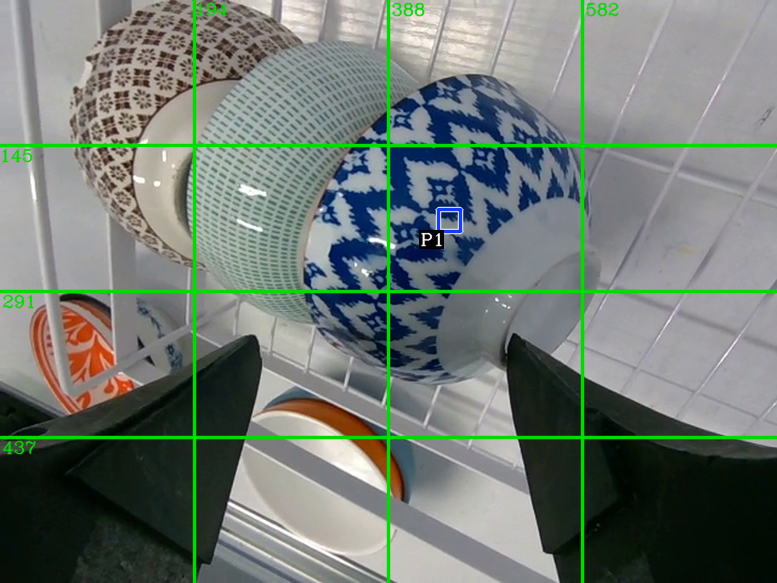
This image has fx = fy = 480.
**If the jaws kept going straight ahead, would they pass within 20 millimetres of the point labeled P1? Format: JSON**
{"answer": false}

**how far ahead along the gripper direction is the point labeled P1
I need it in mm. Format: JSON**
{"answer_mm": 16}

